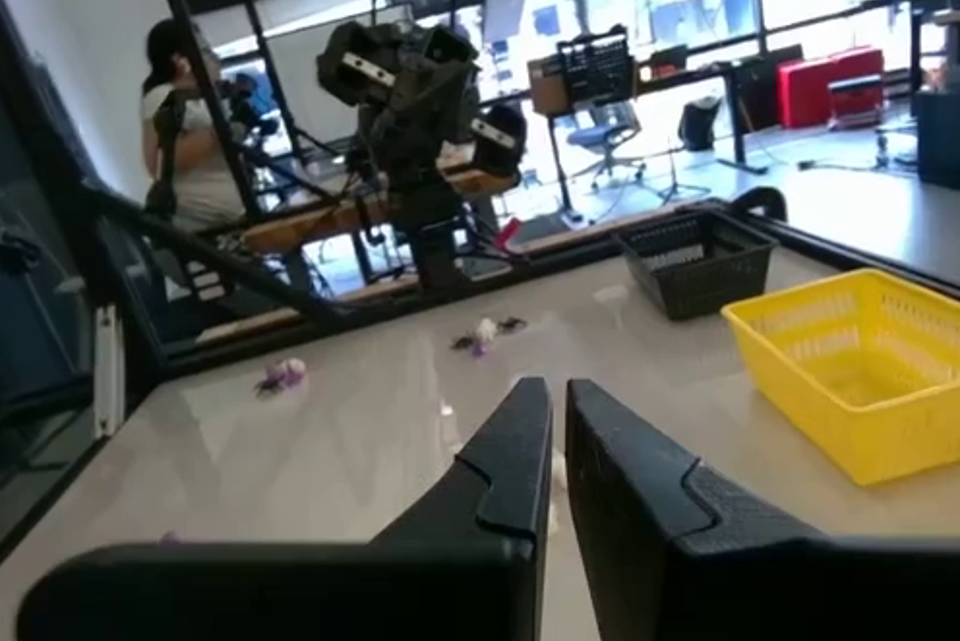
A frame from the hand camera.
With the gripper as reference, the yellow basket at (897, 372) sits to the right.
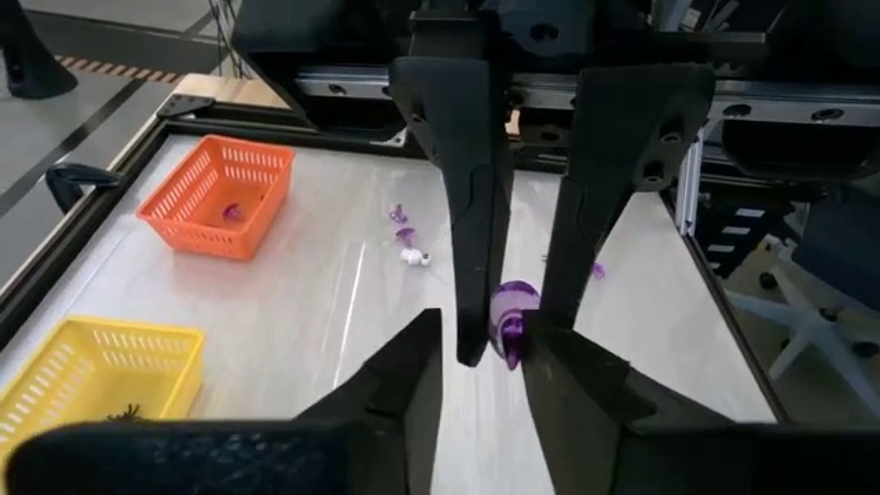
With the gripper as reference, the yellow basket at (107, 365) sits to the left.
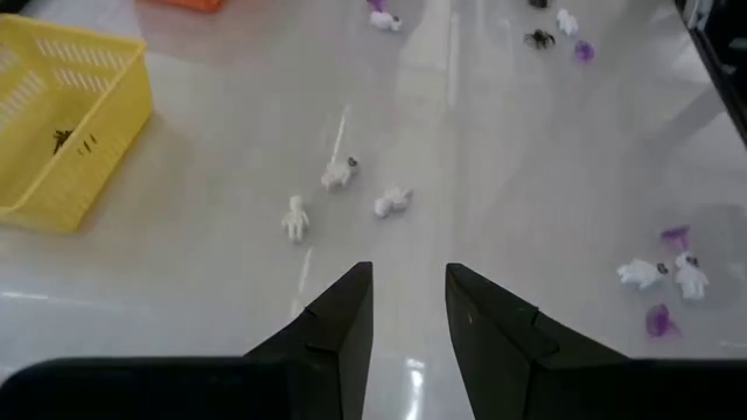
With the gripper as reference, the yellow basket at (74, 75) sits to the left.
